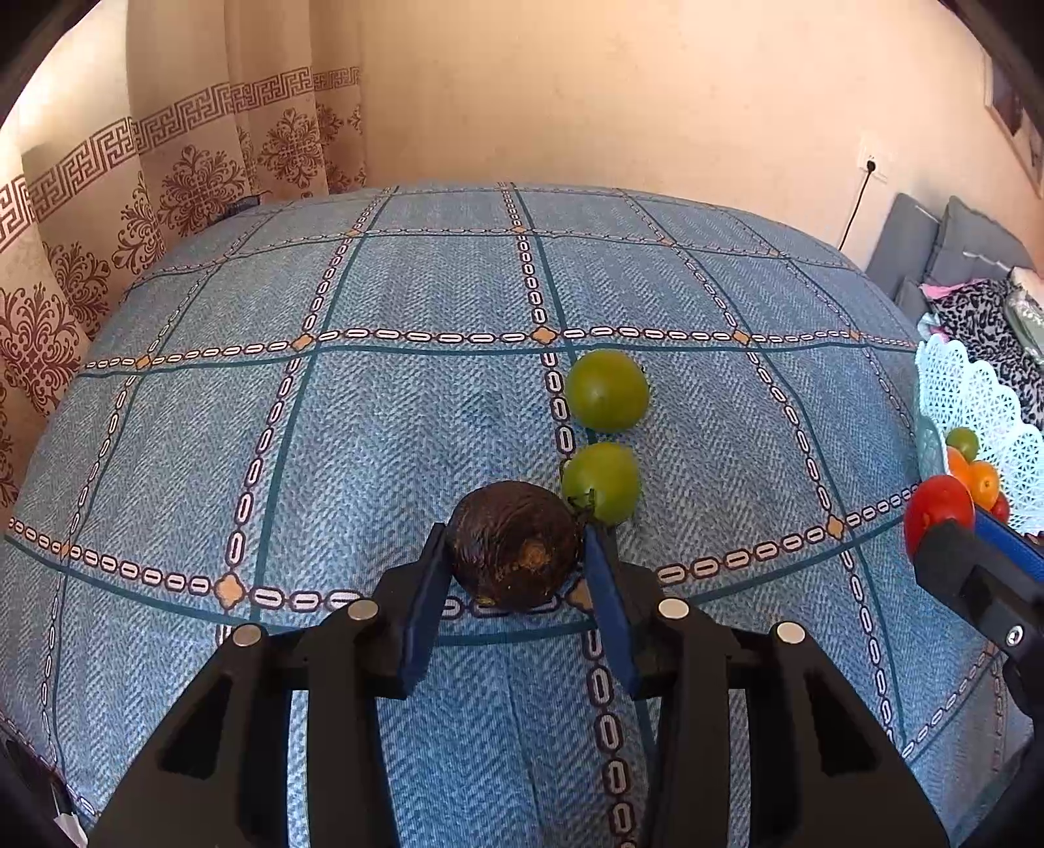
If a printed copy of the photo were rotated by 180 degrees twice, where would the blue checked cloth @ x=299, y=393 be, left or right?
left
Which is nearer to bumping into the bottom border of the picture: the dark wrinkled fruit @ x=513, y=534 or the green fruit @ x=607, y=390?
the dark wrinkled fruit
